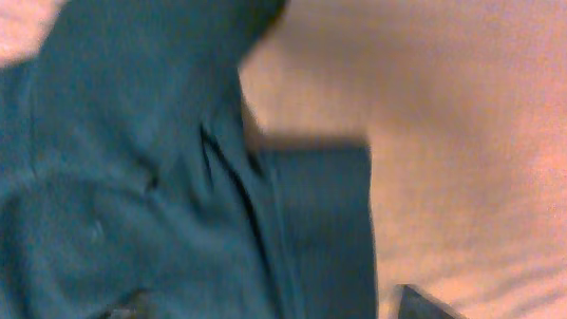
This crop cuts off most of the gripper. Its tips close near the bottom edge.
sideways move needed to align with the fabric at pixel (109, 196) (meters)? A rough figure will do.

left by 0.10 meters

What's the approach-axis offset to the fabric at pixel (109, 196) from the fingertips (meters)? A rough figure will do.

about 0.12 meters

